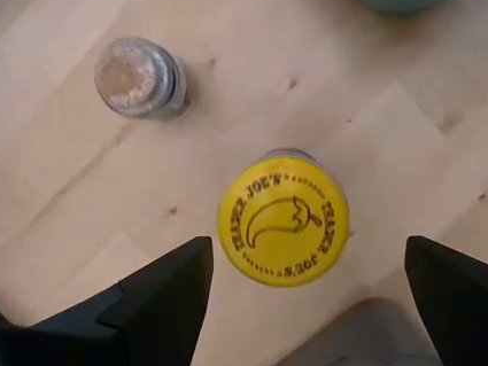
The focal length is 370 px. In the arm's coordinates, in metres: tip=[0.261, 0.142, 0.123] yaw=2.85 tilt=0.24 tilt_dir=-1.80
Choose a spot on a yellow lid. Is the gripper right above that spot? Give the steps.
Yellow lid: pixel (283, 213)
Spot straight below the gripper: (301, 239)
Gap right in the picture ≈ -0.007 m
Gap up in the picture ≈ 0.009 m
Picture right, in the arm's axes = (cos(yaw), sin(yaw)) = (cos(2.85), sin(2.85)) = (-0.958, 0.287)
Picture up, in the arm's axes = (-sin(yaw), cos(yaw)) = (-0.287, -0.958)
Move = gap right × picture right + gap up × picture up = -0.007 × (-0.958, 0.287) + 0.009 × (-0.287, -0.958) = (0.004, -0.011) m
Goal = tip + move = (0.261, 0.142) + (0.004, -0.011) = (0.265, 0.131) m
Length of the move = √(0.004² + (-0.011)²) = 0.012 m
Lined up (within 0.02 m)? 0.012 < 0.02, so yes
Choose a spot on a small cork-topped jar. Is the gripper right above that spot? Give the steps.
Small cork-topped jar: pixel (139, 72)
Spot straight below the gripper: (301, 239)
Gap right in the picture ≈ -0.075 m
Gap up in the picture ≈ 0.069 m
Picture right, in the arm's axes = (cos(yaw), sin(yaw)) = (cos(2.85), sin(2.85)) = (-0.958, 0.287)
Picture up, in the arm's axes = (-sin(yaw), cos(yaw)) = (-0.287, -0.958)
Move = gap right × picture right + gap up × picture up = -0.075 × (-0.958, 0.287) + 0.069 × (-0.287, -0.958) = (0.052, -0.088) m
Goal = tip + move = (0.261, 0.142) + (0.052, -0.088) = (0.313, 0.054) m
Length of the move = √(0.052² + (-0.088)²) = 0.102 m
Lined up (within 0.02 m)? 0.102 ≥ 0.02, so no
